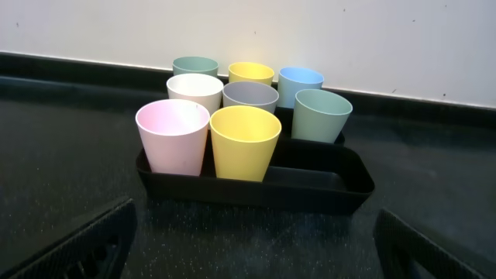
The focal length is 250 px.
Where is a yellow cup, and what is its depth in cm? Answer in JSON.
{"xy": [244, 142], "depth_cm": 23.7}
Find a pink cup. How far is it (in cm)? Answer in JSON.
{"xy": [173, 136], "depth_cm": 23.4}
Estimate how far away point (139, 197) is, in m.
0.283
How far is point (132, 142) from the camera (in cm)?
36.6
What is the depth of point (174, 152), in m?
0.249
